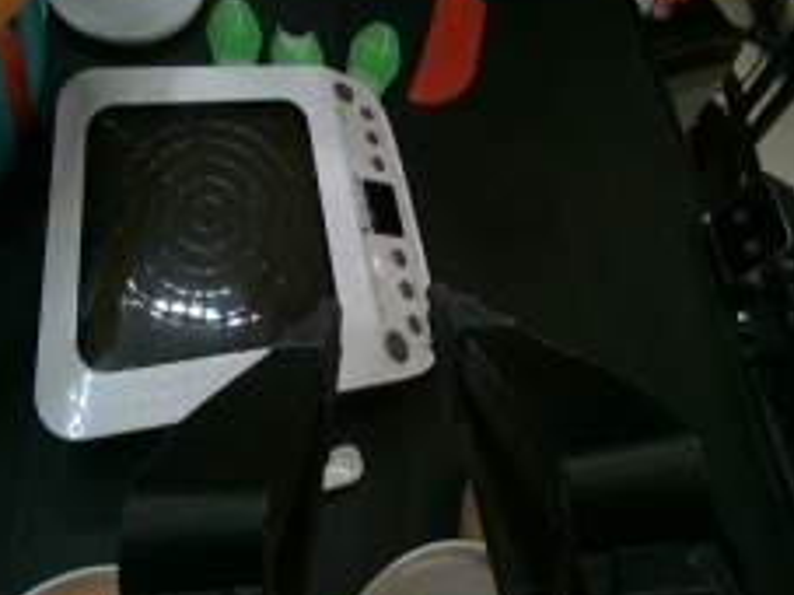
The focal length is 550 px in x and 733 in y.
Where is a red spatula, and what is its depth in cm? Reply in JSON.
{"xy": [452, 8], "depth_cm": 38.6}
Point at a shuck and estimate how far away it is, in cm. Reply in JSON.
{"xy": [376, 47], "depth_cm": 33.3}
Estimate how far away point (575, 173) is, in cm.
34.6
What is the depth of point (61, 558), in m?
0.206
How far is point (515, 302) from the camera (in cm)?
29.6
